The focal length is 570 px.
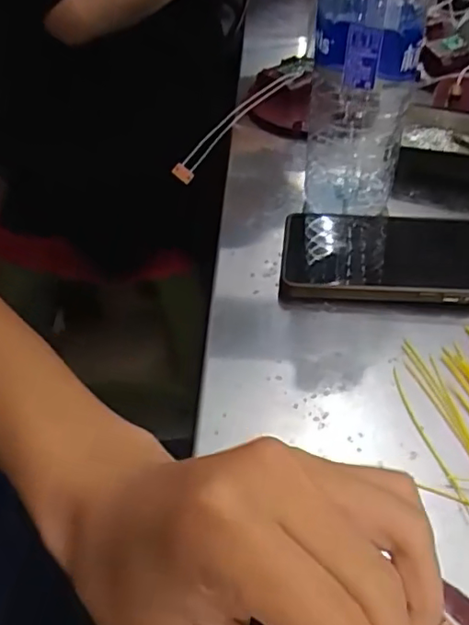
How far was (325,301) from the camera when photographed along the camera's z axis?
350 millimetres

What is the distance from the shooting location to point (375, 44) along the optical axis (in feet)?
1.02

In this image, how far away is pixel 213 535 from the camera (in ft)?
0.48

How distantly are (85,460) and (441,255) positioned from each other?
0.40 meters

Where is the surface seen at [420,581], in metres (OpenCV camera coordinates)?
(0.060, 0.087, 0.170)

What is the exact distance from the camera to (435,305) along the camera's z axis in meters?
0.34

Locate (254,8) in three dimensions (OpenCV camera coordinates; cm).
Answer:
(3.1, -40.0, 79.5)

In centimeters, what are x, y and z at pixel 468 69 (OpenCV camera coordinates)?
(20.9, -21.3, 50.5)

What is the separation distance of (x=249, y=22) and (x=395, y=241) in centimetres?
46.4

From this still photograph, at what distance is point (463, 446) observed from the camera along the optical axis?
0.27 m

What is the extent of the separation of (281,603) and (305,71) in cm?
49.4

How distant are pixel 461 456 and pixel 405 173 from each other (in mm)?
255

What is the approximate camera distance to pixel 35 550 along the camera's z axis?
1.550 feet

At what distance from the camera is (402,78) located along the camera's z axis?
332 mm

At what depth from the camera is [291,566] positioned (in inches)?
5.70

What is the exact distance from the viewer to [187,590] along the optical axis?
0.507 feet

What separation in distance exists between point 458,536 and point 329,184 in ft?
0.91
